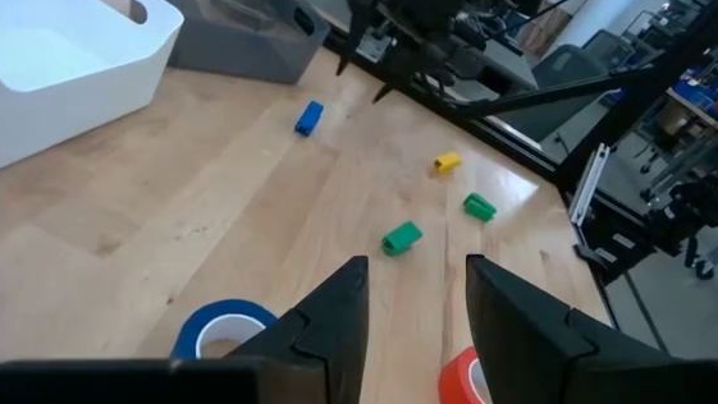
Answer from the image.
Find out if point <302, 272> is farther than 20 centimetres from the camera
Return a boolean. true
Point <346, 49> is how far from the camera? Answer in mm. about 423 millimetres
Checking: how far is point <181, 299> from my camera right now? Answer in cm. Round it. about 25 centimetres
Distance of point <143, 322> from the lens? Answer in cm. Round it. about 23 centimetres
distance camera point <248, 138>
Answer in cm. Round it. about 40 centimetres
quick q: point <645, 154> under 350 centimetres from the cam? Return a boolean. false
